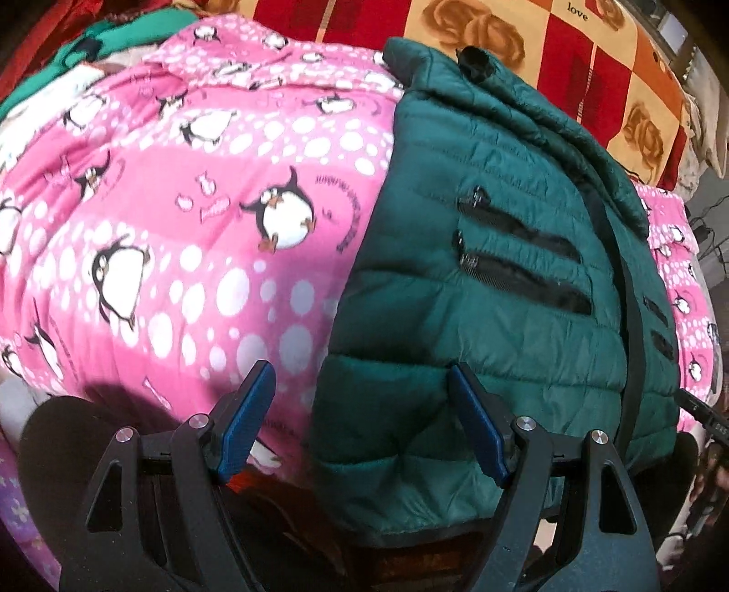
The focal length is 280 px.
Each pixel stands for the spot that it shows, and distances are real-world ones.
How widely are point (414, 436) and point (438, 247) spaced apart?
0.292ft

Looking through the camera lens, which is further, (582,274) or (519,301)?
(582,274)

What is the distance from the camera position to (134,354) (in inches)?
4.73

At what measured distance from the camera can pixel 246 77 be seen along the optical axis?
0.223 metres

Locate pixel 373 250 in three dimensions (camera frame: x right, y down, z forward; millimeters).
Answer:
(6, -22, 130)

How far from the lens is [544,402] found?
4.69 inches

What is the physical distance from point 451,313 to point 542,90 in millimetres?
545

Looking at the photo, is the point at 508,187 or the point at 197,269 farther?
the point at 508,187

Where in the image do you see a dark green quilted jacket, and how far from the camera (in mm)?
[479,296], 129 mm

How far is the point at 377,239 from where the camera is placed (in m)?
0.132

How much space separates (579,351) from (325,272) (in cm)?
15.7

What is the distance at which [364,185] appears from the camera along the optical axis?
162mm

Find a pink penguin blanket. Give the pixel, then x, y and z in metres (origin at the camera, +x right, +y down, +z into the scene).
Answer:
(182, 205), at (-0.113, -0.059, 0.144)

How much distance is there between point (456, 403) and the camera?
102 mm

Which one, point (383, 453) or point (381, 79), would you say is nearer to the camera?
point (383, 453)

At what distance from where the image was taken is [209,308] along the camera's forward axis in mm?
130

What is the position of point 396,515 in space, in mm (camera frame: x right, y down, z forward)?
(16, 96, 97)

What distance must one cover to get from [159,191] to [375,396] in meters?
0.184

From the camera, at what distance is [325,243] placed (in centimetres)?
14.6
